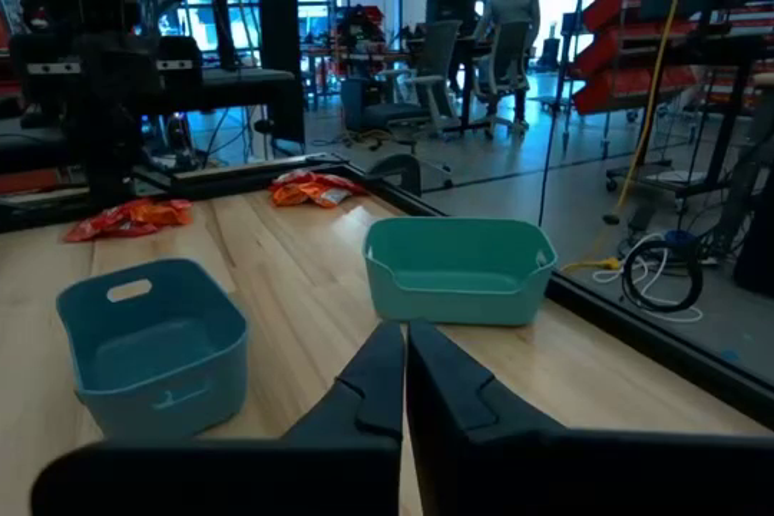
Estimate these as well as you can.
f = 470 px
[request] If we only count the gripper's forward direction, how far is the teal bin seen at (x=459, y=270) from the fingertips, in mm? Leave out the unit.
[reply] 331
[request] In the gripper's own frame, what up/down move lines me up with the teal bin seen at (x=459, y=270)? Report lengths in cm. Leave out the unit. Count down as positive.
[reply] 11.3
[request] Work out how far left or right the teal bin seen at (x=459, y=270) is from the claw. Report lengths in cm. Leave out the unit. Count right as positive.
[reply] 9.9
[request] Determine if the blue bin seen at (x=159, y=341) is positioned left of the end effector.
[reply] Yes
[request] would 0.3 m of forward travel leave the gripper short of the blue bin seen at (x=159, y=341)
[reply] No
